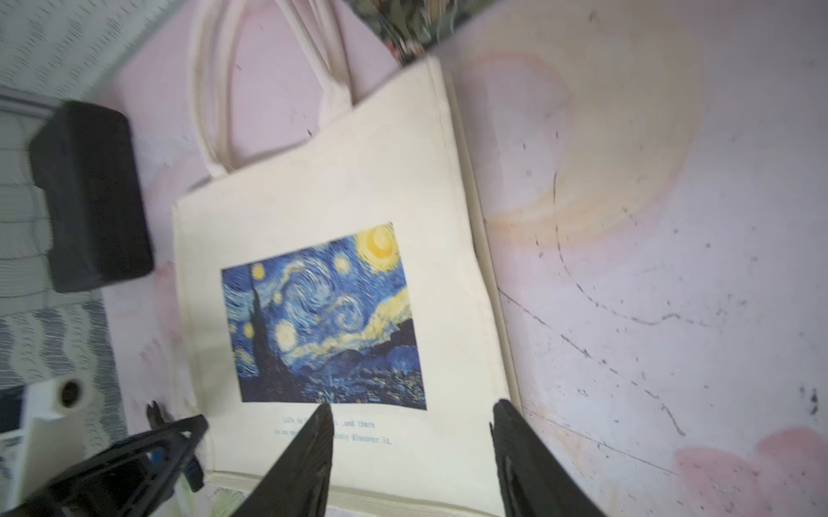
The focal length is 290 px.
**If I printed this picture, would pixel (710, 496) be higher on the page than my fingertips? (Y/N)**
N

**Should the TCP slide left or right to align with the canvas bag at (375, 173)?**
Left

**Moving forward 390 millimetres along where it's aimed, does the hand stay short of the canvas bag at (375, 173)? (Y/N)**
N

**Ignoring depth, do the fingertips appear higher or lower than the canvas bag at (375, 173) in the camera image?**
Lower

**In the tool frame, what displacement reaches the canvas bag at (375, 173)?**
Left: 30 millimetres / up: 36 millimetres / forward: 177 millimetres

